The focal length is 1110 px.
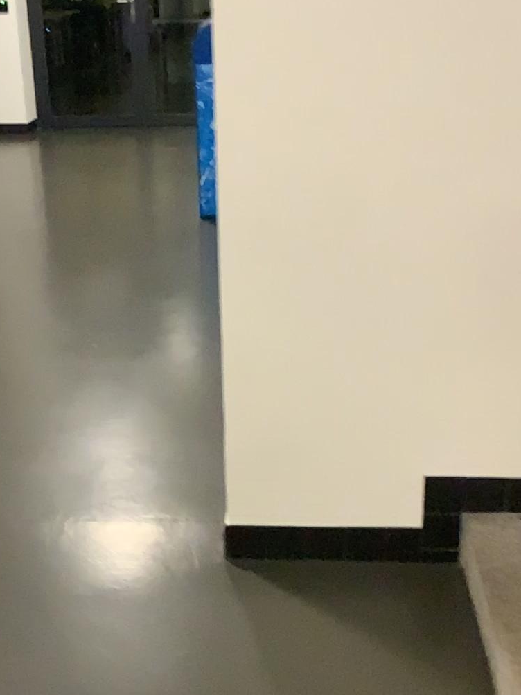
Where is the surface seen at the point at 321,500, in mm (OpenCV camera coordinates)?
(150, 373, 2687)

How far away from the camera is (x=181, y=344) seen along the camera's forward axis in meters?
4.37

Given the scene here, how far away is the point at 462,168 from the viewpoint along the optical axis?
2408mm

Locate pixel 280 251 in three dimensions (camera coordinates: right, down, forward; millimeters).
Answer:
(44, -214, 2481)

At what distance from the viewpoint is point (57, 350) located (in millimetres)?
4287

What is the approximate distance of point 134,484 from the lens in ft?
10.5

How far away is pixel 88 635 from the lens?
246cm

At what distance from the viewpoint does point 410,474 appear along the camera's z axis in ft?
8.73

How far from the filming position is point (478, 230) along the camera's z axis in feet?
8.04

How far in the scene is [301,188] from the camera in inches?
95.9

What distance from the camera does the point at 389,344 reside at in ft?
8.36

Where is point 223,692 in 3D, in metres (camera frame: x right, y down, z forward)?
(-0.08, 0.71, 2.25)
